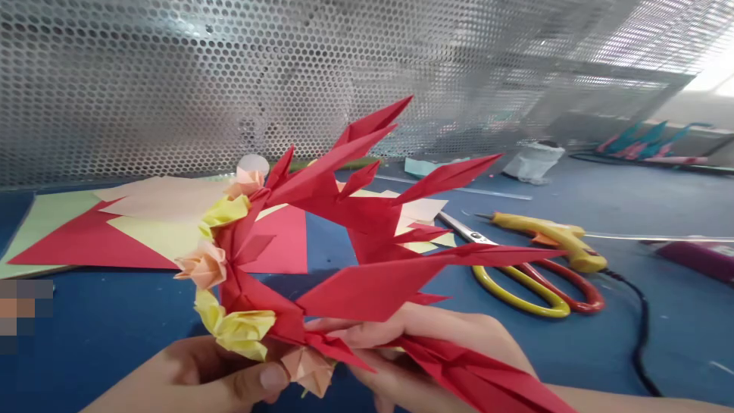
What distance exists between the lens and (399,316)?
0.112m

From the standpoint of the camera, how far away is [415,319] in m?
0.112

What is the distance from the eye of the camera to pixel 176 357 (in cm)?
9.5

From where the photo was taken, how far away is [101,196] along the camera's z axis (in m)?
0.272

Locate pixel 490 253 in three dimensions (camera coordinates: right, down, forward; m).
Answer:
(0.069, 0.038, 0.163)

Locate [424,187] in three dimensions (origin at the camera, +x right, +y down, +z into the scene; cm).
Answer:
(3.8, -1.7, 18.9)

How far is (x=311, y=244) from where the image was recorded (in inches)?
11.10

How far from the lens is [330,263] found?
10.28 inches

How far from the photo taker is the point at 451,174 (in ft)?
0.601

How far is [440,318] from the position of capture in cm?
11.4

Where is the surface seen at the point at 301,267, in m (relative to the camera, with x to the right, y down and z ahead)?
(-0.068, 0.087, 0.245)

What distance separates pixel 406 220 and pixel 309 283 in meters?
0.210

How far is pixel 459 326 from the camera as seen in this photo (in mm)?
113
